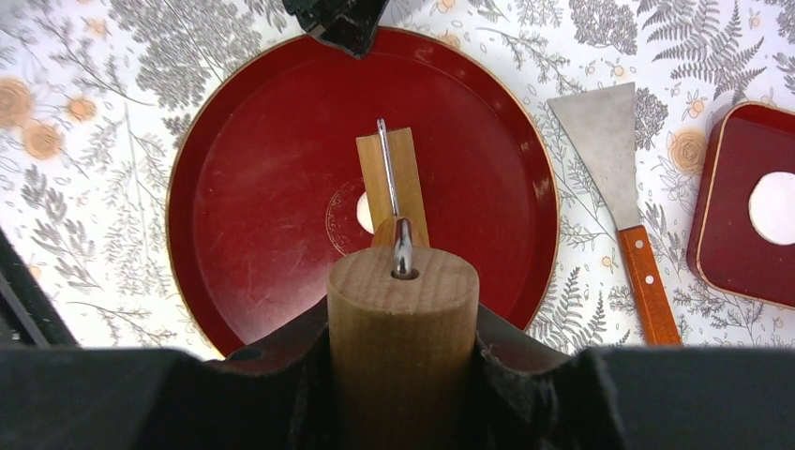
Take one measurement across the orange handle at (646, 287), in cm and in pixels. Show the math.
Actual size ~ 2.5 cm
Edges: (634, 292), (662, 283)
Size in the image = sqrt((662 - 634)**2 + (292 - 283)**2) = 29 px
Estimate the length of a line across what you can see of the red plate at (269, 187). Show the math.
Actual size ~ 30.0 cm
Edges: (169, 203), (550, 169)
Size in the image = sqrt((550 - 169)**2 + (203 - 169)**2) = 383 px
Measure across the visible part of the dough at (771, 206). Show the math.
Actual size ~ 6.3 cm
Edges: (771, 172), (771, 242)
Size in the image = 242 - 172 = 70 px
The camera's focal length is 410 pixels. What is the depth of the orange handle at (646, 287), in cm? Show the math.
Distance = focal length * actual size / size in the image = 410 * 2.5 / 29 = 35.3 cm
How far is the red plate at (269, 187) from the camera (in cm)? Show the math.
Distance = focal length * actual size / size in the image = 410 * 30.0 / 383 = 32.1 cm
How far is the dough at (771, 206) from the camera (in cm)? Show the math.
Distance = focal length * actual size / size in the image = 410 * 6.3 / 70 = 36.9 cm
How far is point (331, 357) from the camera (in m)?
0.082
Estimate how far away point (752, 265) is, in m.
0.360
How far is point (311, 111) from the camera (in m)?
0.333
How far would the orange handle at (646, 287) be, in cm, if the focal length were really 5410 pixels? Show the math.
Distance = focal length * actual size / size in the image = 5410 * 2.5 / 29 = 466.4 cm
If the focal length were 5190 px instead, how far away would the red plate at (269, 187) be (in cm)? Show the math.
Distance = focal length * actual size / size in the image = 5190 * 30.0 / 383 = 406.5 cm
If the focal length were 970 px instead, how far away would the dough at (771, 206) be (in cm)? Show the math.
Distance = focal length * actual size / size in the image = 970 * 6.3 / 70 = 87.3 cm
